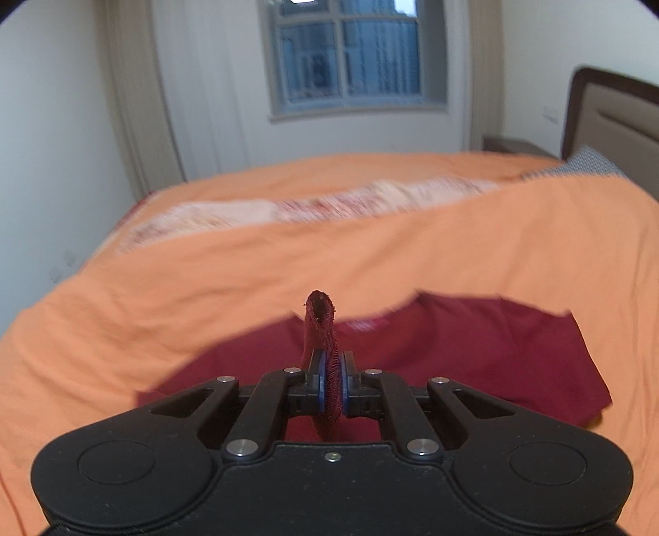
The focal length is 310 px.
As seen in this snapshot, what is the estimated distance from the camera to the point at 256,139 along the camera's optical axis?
6.906ft

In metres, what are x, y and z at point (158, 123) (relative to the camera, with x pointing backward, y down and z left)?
(-1.841, -1.243, 1.364)

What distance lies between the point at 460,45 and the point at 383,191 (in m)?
1.959

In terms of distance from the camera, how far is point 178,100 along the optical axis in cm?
181.2

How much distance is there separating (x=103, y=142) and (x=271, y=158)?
53.87 inches

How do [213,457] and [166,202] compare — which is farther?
[166,202]

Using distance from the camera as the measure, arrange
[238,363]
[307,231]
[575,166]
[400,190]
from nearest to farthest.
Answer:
1. [238,363]
2. [307,231]
3. [400,190]
4. [575,166]

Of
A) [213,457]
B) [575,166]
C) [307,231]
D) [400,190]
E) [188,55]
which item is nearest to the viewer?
[213,457]

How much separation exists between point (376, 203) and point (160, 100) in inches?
85.20

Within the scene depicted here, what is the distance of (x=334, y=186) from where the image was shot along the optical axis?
0.975 metres

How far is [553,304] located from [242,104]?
2.327 metres

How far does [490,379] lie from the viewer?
0.292m

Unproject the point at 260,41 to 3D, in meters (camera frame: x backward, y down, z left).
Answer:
(-1.672, -1.772, 0.557)

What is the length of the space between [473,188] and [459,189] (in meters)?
0.033

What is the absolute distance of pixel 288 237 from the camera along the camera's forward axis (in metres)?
0.515

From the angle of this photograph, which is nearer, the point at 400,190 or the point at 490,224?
the point at 490,224

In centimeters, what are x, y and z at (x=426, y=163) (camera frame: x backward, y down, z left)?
(-110.7, -47.9, -34.8)

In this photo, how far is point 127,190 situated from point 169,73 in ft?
3.251

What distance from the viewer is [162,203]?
107.9 cm

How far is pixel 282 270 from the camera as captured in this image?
1.525 ft

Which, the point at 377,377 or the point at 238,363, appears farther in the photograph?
the point at 238,363

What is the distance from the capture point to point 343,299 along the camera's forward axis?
416 millimetres

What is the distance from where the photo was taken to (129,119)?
5.739ft
